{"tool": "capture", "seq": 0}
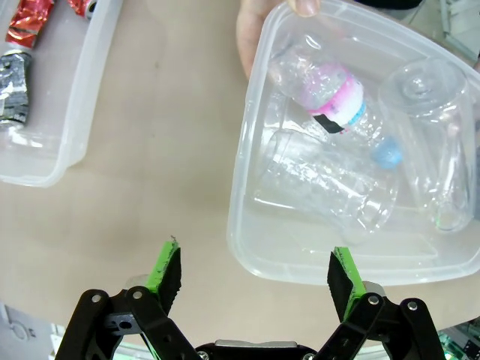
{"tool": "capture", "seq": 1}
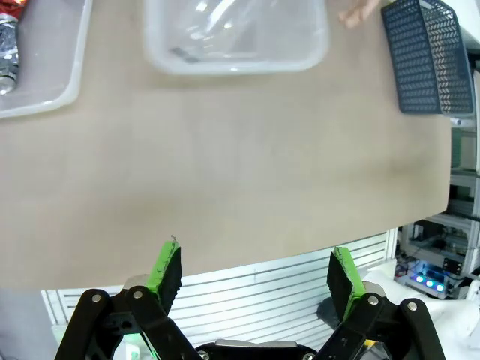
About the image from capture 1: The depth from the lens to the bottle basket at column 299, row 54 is 458 mm.
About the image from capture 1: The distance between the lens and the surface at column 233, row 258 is 467 mm.
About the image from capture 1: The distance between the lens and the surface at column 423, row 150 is 619 mm.
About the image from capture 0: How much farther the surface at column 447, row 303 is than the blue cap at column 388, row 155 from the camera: 103 mm.
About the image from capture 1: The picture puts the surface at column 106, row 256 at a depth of 392 mm.
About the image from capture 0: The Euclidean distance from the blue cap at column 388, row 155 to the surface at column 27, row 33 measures 539 mm.
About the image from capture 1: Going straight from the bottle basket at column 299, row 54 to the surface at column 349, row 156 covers 227 mm.
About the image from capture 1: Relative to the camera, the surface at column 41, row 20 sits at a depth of 299 mm.
